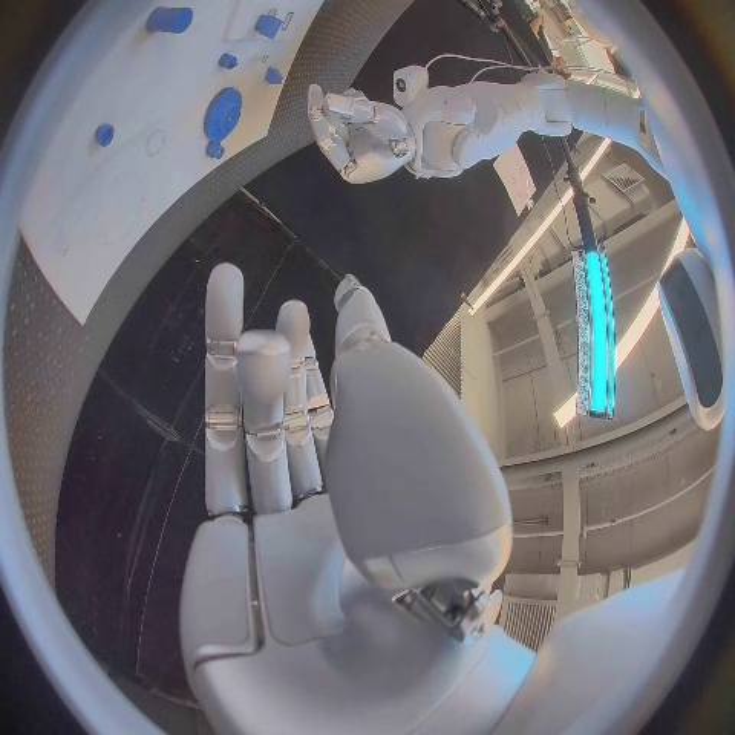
Operator: What is the depth value of the surface at <192, 302>? Reply in plain English.
Robot: The camera is separated from the surface at <192, 302> by 64.3 cm.
Operator: whether the surface at <466, 395> is farther from the viewer than the surface at <385, 190>
Robot: Yes
Operator: How far is it from the surface at <466, 395> over to the surface at <510, 473>? Reply in plain English.
Robot: The Euclidean distance from the surface at <466, 395> to the surface at <510, 473> measures 77.3 cm.
